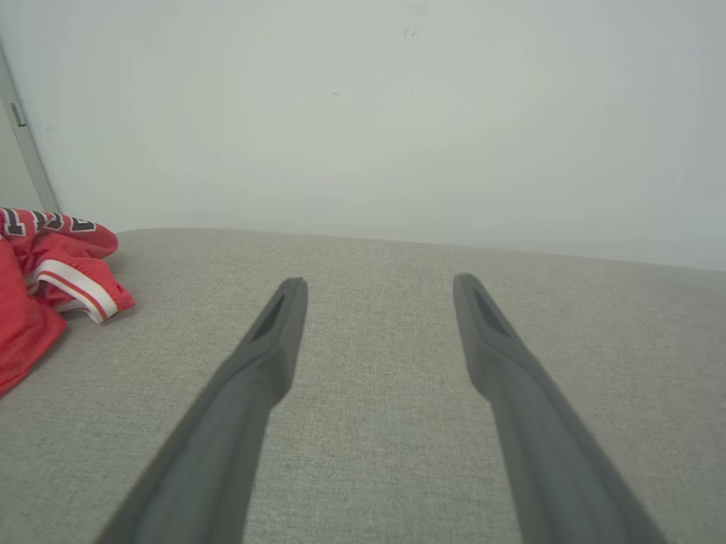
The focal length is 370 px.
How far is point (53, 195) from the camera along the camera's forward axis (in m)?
0.741

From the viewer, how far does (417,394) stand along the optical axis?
262 mm

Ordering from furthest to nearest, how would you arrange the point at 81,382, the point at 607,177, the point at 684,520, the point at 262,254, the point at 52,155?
the point at 52,155 > the point at 607,177 > the point at 262,254 > the point at 81,382 > the point at 684,520

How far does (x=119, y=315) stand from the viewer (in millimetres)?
338

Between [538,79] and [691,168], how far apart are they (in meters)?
0.313

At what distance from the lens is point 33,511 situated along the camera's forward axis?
20.3 cm

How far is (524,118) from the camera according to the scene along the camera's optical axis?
0.555 m

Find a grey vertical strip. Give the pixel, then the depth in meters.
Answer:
(14,112), 0.645 meters

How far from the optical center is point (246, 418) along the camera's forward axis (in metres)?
0.071

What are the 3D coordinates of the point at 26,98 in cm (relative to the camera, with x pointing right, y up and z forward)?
(-58.0, 29.9, 64.8)

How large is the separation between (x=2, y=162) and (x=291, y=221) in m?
0.488

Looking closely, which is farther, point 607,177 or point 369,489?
point 607,177

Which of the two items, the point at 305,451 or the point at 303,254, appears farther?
the point at 303,254

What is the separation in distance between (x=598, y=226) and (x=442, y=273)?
0.410 metres

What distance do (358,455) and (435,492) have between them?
0.162ft

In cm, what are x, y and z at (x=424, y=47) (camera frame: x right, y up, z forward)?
(9.1, 33.4, 52.7)

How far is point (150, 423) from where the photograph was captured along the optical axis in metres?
0.245

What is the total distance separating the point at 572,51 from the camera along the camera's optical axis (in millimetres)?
500
